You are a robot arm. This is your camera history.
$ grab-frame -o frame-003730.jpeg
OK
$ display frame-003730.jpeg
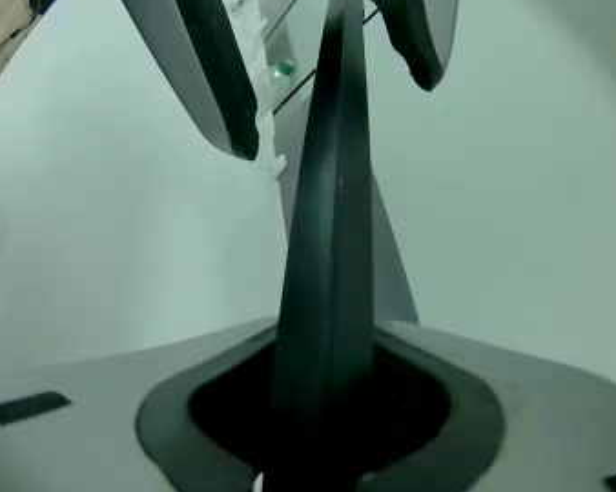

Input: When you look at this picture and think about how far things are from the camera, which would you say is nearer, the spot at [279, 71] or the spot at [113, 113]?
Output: The spot at [113, 113], I think.
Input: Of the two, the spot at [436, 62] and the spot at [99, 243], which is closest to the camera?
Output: The spot at [436, 62] is the nearer one.
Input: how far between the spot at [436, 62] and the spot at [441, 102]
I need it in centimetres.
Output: I'd say 59.7 cm.
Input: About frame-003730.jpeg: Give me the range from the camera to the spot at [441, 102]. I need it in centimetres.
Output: The spot at [441, 102] sits about 54.5 cm away.
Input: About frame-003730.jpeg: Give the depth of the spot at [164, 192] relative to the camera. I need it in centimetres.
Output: Roughly 45.4 cm.
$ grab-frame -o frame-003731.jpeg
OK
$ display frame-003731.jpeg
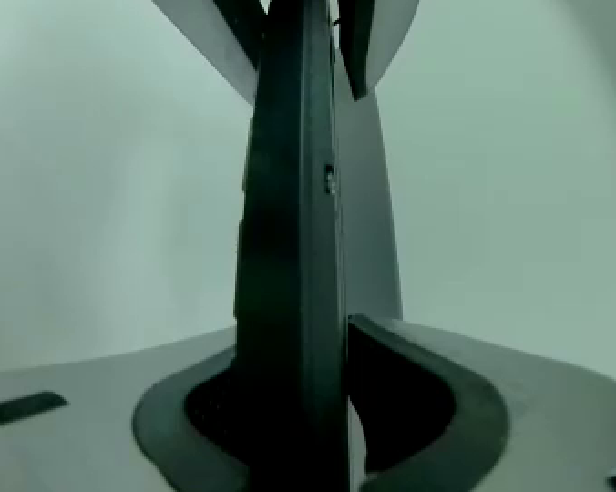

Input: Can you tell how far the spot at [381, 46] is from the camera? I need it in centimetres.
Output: That's 8.6 cm.
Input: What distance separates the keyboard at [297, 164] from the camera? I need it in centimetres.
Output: Approximately 6.2 cm.
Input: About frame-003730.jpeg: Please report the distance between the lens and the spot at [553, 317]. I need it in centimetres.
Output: Looks like 39.1 cm.
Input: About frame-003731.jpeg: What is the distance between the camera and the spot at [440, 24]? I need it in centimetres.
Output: I'd estimate 51.1 cm.
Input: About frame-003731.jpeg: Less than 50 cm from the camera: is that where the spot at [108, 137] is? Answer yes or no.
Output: yes
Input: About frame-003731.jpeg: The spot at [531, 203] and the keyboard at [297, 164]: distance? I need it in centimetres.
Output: roughly 57.4 cm
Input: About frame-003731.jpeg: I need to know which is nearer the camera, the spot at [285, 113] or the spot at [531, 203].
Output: The spot at [285, 113].
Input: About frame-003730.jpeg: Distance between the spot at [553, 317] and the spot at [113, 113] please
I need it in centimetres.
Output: Looks like 86.9 cm.
